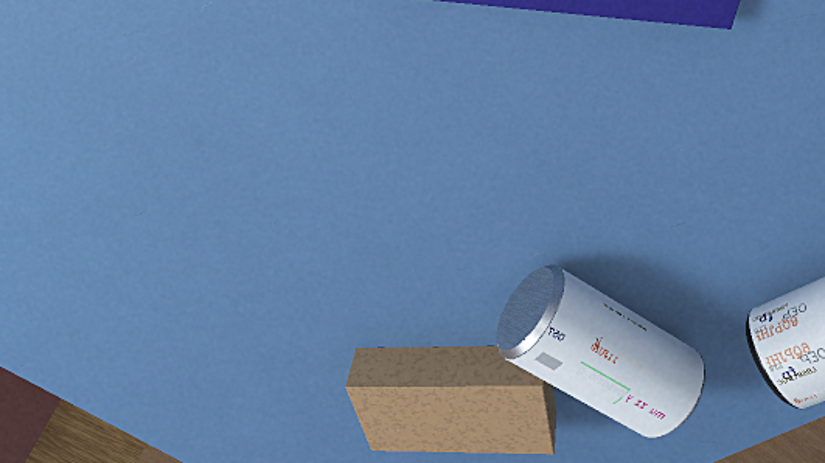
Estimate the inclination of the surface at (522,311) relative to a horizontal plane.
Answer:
90 deg.
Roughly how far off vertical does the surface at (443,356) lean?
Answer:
0 deg.
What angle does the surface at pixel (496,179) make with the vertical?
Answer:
90 deg.
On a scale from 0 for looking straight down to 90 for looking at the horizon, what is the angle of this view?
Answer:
43 deg.
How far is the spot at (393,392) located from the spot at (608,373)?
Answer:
6.3 inches.
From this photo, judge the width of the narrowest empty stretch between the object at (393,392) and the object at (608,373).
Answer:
0.6 inches.
